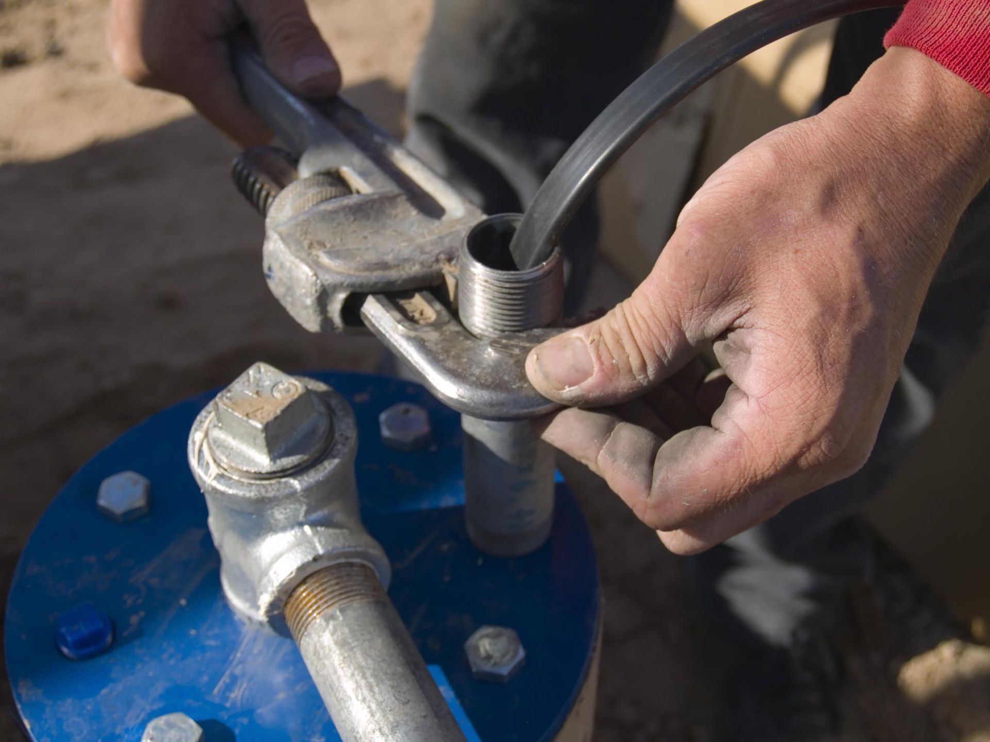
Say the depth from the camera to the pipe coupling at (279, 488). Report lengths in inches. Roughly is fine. about 17 inches
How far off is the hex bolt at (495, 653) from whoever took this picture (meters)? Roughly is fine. about 0.46 meters
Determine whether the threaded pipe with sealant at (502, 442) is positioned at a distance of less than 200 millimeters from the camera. no
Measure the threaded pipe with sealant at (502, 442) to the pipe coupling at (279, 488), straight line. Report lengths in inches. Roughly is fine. about 3 inches
